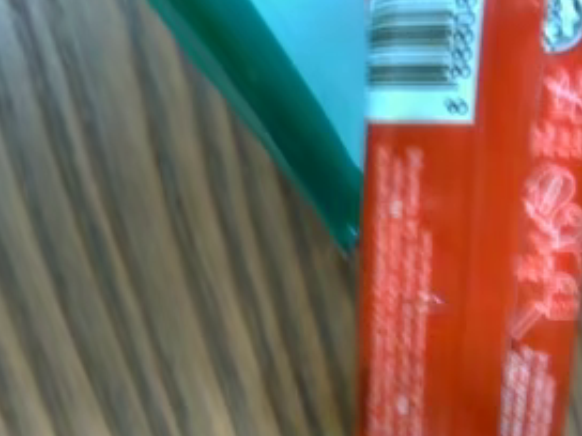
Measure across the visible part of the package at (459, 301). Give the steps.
Real size ≈ 2.6 cm
Endpoints: (360, 298), (578, 306)
Size in the image = √((578 − 360)² + (306 − 298)²) = 218 px
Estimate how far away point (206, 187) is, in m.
0.106
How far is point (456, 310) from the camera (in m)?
0.083
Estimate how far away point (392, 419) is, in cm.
9.0
